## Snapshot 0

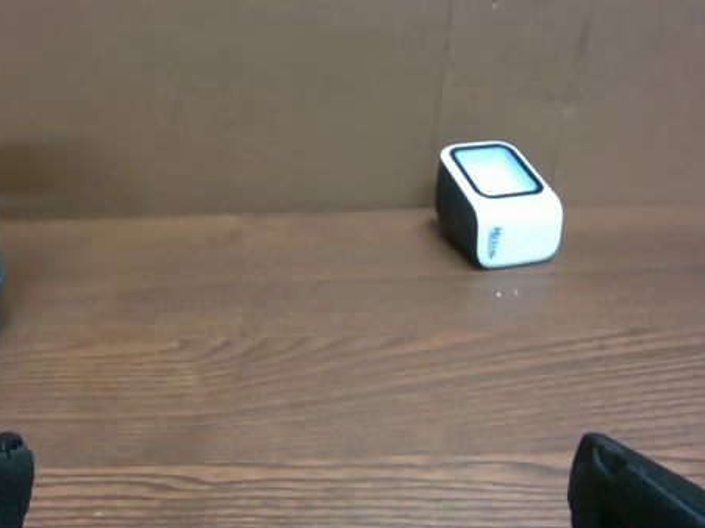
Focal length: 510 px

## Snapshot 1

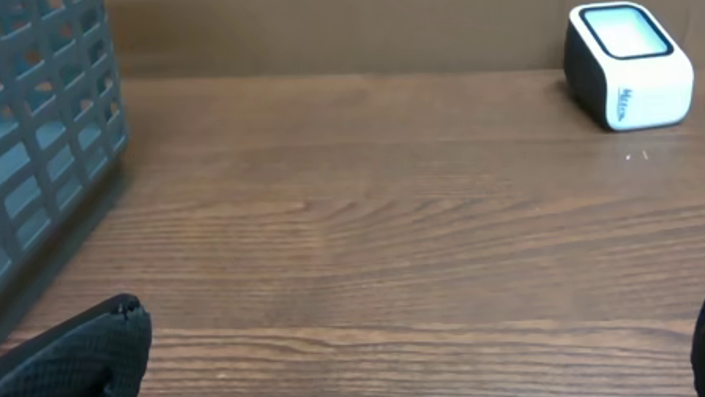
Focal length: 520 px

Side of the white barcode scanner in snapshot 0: right.
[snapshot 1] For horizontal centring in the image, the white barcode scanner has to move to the left.
